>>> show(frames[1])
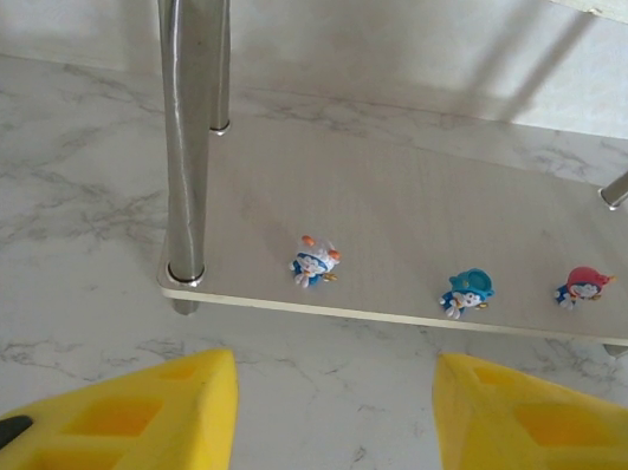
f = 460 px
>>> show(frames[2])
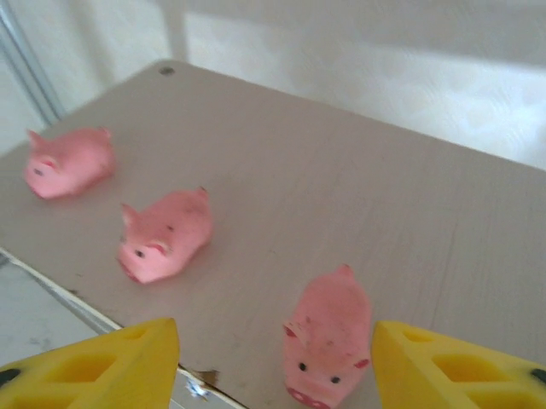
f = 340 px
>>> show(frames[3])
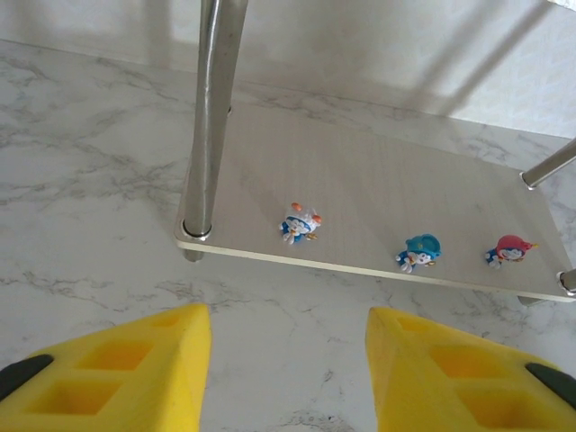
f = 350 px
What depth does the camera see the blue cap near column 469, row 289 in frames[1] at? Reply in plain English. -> Around 14.4in.
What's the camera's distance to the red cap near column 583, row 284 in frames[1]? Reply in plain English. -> The red cap near column 583, row 284 in frames[1] sits about 15.9in away.
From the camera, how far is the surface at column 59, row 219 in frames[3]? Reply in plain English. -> Its depth is about 14.6in.
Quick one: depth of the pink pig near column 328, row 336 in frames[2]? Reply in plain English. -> Estimated at 4.6in.
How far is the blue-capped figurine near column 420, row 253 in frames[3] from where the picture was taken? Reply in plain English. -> Approximately 13.9in.
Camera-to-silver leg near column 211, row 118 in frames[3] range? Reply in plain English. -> 8.1in from the camera.
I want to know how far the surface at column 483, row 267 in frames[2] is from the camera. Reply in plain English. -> The camera is 6.3in from the surface at column 483, row 267 in frames[2].
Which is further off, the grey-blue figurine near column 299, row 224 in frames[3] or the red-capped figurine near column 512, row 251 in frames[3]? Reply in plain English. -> The red-capped figurine.
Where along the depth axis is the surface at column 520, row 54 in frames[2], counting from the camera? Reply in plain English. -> The camera is 11.1in from the surface at column 520, row 54 in frames[2].
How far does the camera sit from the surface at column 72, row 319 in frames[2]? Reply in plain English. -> Roughly 19.6in from the viewpoint.
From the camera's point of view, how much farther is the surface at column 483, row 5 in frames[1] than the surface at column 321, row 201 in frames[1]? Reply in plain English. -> 3.1in.
